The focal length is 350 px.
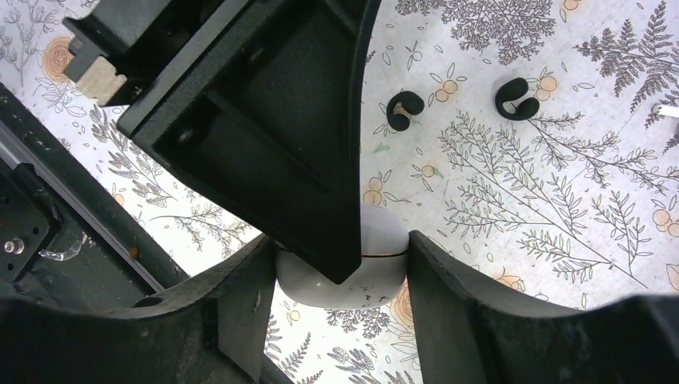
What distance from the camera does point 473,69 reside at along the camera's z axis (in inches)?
9.07

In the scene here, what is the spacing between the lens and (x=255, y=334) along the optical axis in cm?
10.8

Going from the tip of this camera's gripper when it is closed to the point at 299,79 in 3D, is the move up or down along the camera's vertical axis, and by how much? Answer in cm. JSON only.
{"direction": "up", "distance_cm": 5.0}

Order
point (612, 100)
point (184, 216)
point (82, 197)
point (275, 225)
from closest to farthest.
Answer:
point (275, 225)
point (612, 100)
point (184, 216)
point (82, 197)

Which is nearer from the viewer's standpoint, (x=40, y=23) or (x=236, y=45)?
(x=236, y=45)

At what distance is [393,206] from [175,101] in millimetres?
176

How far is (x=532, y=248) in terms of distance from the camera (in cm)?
22.1

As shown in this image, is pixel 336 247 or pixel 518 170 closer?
pixel 336 247

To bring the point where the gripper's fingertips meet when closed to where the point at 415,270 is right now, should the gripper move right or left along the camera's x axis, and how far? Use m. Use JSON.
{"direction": "right", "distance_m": 0.027}

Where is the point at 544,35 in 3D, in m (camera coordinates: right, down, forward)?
(0.131, -0.104, 0.222)

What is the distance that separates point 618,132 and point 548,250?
0.085 meters

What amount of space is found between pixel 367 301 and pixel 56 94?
1.091 feet

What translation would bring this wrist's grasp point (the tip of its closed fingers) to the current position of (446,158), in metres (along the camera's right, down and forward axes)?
(0.071, -0.043, 0.084)

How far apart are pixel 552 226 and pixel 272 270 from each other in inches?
7.18

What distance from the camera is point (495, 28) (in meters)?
0.228

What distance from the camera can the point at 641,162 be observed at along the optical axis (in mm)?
210

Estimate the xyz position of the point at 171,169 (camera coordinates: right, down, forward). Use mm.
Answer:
(-45, -7, 90)

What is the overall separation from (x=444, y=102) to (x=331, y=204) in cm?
15.5

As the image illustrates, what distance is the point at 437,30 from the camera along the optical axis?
0.236 m

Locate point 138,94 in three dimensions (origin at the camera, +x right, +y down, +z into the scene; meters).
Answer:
(-0.050, -0.025, 0.084)

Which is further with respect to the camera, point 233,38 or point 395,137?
point 395,137

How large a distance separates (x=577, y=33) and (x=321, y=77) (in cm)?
21.1

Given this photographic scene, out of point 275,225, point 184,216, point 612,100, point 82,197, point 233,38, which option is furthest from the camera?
point 82,197

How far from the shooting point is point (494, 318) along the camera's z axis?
0.060 m

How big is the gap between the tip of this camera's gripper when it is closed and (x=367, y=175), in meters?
0.101

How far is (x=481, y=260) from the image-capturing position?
0.746 ft

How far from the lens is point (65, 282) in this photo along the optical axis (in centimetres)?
28.9
